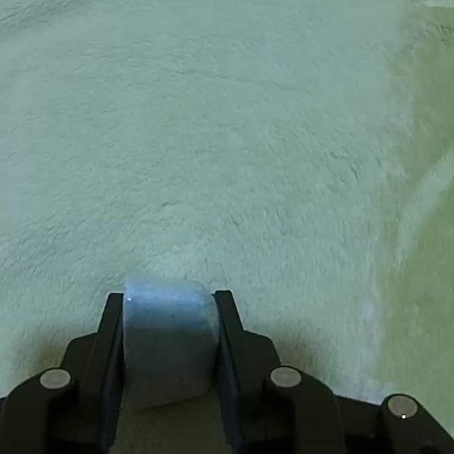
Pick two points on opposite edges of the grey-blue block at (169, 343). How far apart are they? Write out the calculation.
True size ≈ 2.3 cm
Opposite edges: (122, 343), (219, 343)
Apparent size = 219 - 122 = 97 px
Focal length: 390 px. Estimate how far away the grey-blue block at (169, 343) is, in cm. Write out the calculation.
Distance = focal length × true size / apparent size = 390 × 2.3 / 97 = 9.2 cm
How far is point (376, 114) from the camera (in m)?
0.126
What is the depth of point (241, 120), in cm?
13.0
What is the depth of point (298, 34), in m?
0.145
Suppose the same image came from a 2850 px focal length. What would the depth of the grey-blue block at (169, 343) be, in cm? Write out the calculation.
Distance = focal length × true size / apparent size = 2850 × 2.3 / 97 = 67.6 cm
